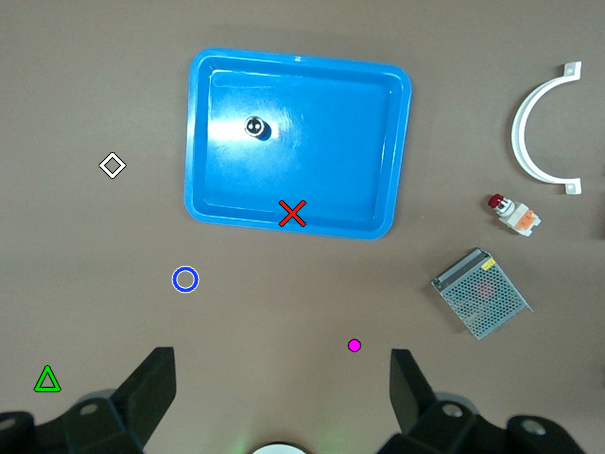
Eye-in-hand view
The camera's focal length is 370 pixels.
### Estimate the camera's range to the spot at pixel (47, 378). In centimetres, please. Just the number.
68.1

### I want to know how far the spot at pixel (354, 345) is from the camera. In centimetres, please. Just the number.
65.4

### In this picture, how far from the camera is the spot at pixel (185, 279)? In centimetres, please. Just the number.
63.8

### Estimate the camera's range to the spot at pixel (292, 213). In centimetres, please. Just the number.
61.0

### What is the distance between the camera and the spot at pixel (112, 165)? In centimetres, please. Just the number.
60.4

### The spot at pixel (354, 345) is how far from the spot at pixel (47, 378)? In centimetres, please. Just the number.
57.7

